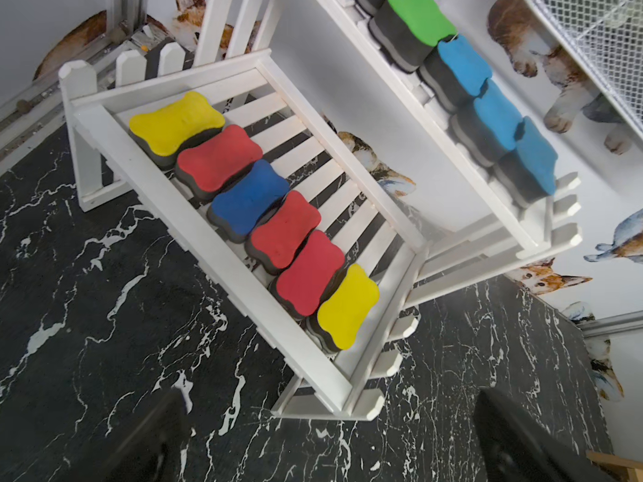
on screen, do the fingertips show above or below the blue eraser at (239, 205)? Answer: below
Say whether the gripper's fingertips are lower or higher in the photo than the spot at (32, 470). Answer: higher
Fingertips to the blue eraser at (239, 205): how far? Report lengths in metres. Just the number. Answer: 0.17
